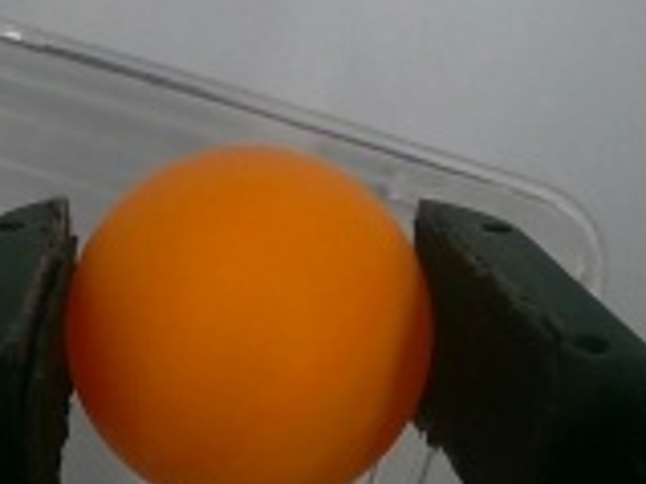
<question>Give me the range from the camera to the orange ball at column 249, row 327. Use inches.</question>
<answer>3.0 in</answer>
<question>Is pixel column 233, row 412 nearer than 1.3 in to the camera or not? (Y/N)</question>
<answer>N</answer>
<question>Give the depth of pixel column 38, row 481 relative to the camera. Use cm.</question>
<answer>7.0 cm</answer>
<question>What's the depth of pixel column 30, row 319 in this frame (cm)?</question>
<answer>7.1 cm</answer>
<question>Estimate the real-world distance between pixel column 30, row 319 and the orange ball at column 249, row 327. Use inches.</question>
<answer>0.7 in</answer>
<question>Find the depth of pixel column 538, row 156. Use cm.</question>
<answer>19.9 cm</answer>
